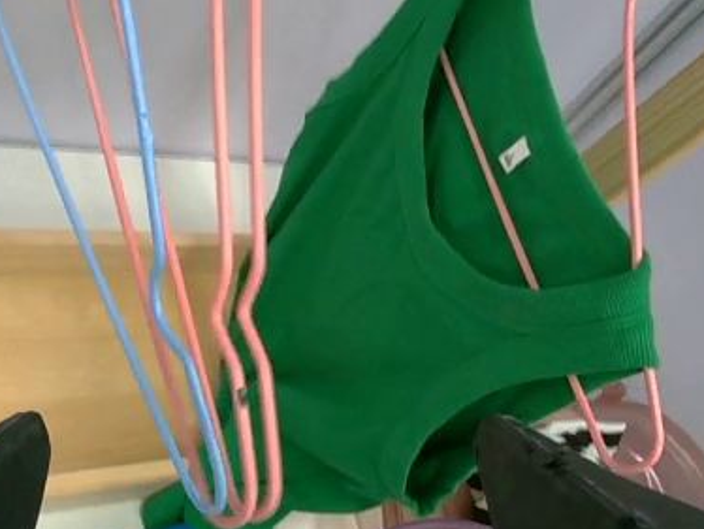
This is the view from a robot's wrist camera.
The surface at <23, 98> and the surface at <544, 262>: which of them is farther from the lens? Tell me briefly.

The surface at <23, 98> is further away.

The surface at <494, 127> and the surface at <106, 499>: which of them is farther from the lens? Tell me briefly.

The surface at <106, 499> is further away.

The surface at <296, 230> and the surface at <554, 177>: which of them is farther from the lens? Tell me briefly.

The surface at <296, 230> is further away.

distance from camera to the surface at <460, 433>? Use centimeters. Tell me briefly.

The depth is 45.3 cm.

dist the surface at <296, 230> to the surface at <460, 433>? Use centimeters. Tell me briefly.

Just about 20.8 cm.

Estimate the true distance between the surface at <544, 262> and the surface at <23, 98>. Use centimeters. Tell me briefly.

My estimate is 51.7 cm.

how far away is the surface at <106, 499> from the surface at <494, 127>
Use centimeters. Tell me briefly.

About 40.3 cm.

